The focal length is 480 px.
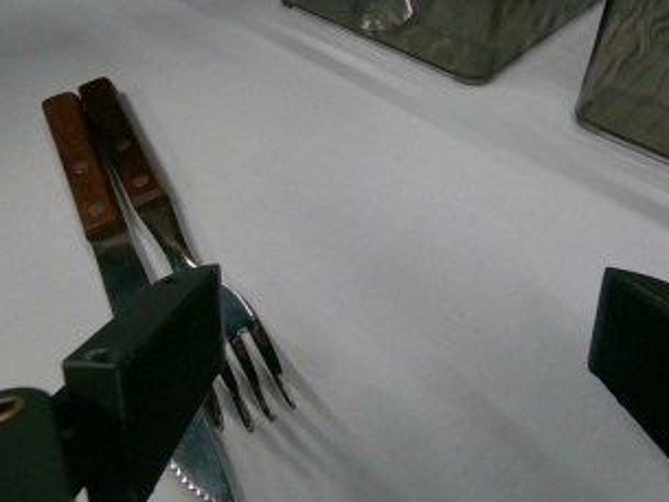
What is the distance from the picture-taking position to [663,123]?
16.2 cm

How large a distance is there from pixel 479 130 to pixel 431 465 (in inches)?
5.20

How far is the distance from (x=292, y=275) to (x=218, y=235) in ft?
0.113

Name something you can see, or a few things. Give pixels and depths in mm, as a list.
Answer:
- serrated knife [108, 255]: 163 mm
- fork [174, 240]: 166 mm

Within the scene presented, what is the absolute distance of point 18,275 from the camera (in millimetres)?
172

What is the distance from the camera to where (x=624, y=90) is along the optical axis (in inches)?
6.54

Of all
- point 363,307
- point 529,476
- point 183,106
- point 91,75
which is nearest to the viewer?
point 529,476

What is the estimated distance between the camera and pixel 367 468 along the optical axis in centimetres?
11.6

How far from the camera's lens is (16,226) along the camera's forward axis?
0.619ft

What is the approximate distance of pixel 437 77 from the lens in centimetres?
21.8

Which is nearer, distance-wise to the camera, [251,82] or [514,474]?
[514,474]

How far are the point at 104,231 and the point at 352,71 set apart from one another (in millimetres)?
133

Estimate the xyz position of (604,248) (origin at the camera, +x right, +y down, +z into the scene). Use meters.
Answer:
(0.086, -0.001, 0.148)

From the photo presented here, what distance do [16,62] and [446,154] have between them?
252 mm

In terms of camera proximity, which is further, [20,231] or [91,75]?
[91,75]

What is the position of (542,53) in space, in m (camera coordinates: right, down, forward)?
(0.099, -0.094, 0.222)

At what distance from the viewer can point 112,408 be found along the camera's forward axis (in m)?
0.063

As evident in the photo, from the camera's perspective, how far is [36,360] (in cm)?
14.8
